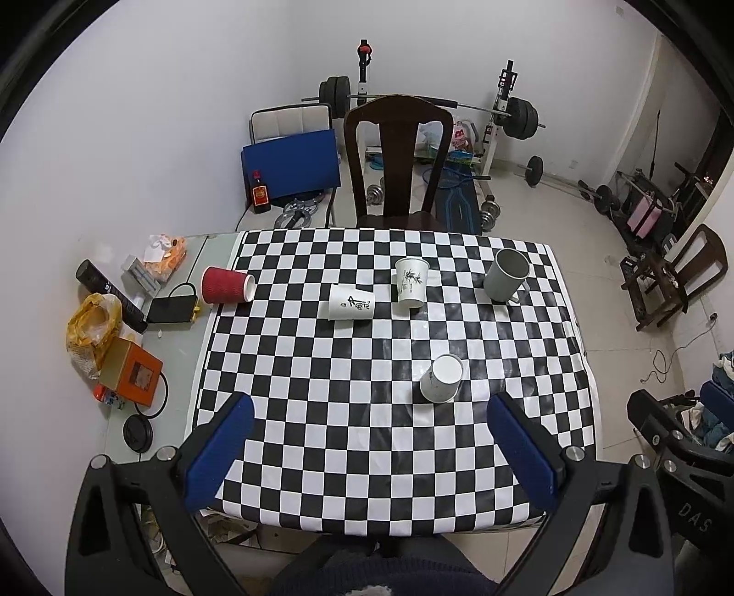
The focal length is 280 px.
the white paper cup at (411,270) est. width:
6.2 centimeters
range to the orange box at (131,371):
41.1 centimeters
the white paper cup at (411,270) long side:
10.5 centimeters
